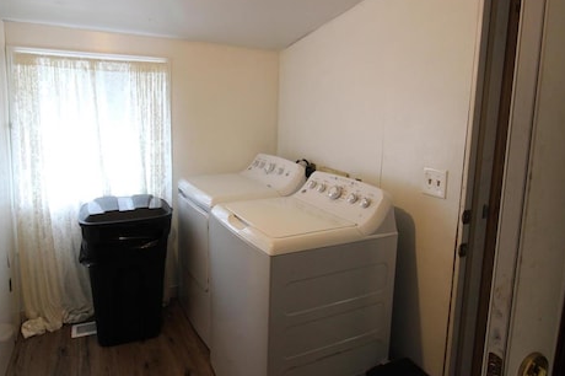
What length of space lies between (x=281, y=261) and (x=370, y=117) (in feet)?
3.29

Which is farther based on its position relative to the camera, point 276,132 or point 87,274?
point 276,132

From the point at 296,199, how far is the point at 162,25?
144 cm

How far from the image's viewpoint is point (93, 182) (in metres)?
2.33

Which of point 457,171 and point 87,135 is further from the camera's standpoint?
point 87,135

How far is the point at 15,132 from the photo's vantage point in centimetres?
204

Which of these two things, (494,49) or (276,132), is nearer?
(494,49)

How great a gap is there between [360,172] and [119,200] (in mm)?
1621

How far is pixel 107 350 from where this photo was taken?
2170 mm

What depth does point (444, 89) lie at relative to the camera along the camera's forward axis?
154cm

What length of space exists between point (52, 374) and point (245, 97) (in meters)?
2.27

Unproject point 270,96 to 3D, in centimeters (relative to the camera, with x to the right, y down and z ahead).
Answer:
(-11, -79, 288)

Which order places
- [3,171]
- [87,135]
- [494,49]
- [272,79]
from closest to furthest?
1. [494,49]
2. [3,171]
3. [87,135]
4. [272,79]

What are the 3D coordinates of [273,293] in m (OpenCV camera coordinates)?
(-0.04, 0.42, 1.41)

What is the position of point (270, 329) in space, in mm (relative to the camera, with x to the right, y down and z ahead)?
(-56, 576, 1439)

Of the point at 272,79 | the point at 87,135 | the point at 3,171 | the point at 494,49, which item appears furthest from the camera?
the point at 272,79

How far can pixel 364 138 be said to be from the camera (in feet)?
6.56

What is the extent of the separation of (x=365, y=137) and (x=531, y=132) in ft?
4.69

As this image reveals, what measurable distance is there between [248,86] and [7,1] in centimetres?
166

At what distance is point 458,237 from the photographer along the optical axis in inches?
61.3

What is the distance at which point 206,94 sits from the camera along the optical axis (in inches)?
103

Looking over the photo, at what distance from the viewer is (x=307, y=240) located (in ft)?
4.79

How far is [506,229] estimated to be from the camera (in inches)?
24.5
